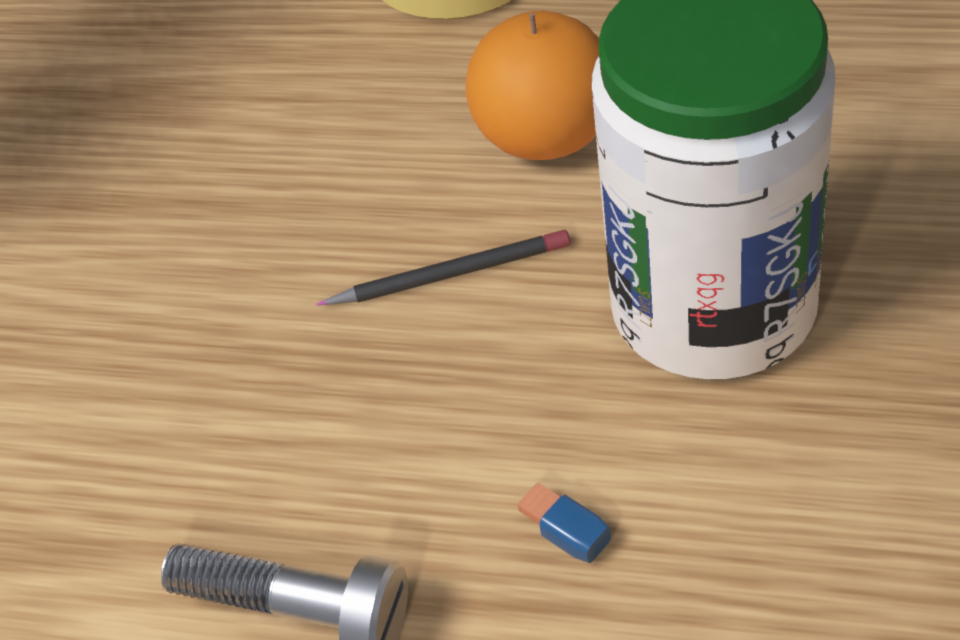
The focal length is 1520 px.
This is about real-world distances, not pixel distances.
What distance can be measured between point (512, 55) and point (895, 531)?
0.269 m

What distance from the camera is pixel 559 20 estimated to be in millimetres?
698

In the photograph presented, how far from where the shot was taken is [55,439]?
0.660 metres

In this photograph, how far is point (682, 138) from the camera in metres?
0.534

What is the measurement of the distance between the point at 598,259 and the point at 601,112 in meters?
0.142

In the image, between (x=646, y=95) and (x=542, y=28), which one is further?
(x=542, y=28)

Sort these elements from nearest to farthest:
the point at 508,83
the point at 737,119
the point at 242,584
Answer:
the point at 737,119
the point at 242,584
the point at 508,83

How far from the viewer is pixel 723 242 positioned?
565 mm

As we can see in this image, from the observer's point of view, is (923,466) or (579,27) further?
(579,27)

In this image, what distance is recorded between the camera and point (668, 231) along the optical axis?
0.567 meters

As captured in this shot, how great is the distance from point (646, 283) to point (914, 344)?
0.407 ft

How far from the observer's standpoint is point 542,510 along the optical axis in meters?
0.594

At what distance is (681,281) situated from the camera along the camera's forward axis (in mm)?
587

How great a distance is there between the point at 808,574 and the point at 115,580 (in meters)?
0.273

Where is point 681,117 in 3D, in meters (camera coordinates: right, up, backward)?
(0.070, 0.070, -0.524)

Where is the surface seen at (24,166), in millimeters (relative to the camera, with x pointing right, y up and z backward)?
(-232, 78, -775)

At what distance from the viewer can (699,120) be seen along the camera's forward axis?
0.523 m

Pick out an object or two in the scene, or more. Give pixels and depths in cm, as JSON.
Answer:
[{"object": "plug", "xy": [566, 523], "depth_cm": 58.6}, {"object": "bolt", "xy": [295, 589], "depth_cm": 56.5}]
